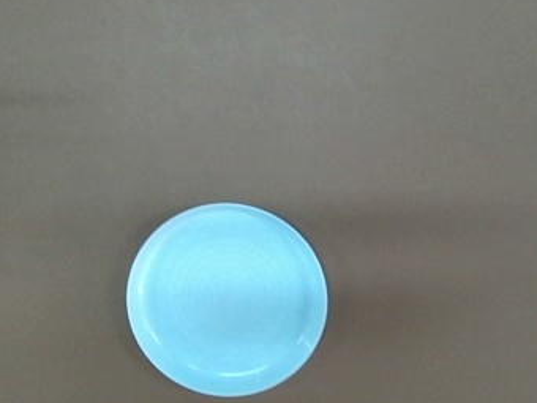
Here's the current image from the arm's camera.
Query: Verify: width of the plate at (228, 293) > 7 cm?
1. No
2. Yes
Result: 2.
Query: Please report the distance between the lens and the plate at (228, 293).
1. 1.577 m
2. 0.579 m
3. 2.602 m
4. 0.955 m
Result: 2.
